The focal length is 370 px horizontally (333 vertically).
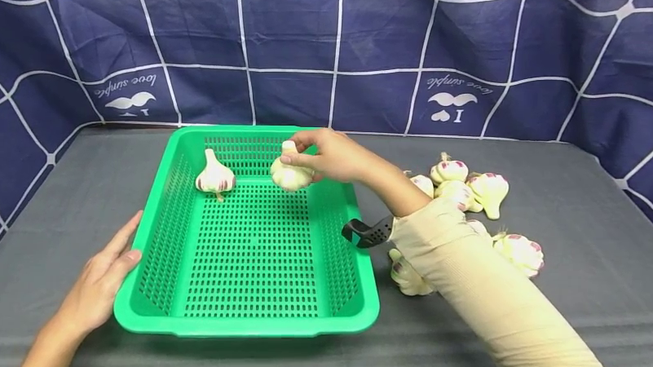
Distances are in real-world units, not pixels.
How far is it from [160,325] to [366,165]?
10.85 inches

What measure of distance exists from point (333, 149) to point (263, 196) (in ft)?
0.724

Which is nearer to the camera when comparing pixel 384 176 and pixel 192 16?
pixel 384 176

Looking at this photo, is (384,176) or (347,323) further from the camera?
(384,176)

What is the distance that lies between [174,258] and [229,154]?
0.696ft

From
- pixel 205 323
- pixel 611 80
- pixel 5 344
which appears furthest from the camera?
pixel 611 80

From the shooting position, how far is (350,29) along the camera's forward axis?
0.593 metres

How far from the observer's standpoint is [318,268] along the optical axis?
1.722 ft

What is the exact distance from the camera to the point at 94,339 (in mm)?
429

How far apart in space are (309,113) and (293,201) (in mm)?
217

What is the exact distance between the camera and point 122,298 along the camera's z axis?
0.359 meters

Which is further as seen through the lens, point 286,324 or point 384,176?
point 384,176

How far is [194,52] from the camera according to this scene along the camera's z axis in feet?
1.986

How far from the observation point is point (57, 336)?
1.121 feet

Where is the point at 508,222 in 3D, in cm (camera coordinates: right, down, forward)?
(28.1, 6.7, 63.8)

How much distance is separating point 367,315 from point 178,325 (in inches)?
7.19

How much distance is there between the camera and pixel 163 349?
43.0 cm

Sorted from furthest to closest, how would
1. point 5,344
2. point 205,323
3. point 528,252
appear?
point 528,252 > point 5,344 > point 205,323

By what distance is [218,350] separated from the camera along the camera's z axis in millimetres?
435

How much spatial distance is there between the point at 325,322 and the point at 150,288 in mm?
199

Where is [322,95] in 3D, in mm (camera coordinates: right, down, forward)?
(-7, -181, 690)

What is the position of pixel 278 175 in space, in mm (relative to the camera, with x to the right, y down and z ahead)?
(-64, -12, 491)

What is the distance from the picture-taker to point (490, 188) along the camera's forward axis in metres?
0.634
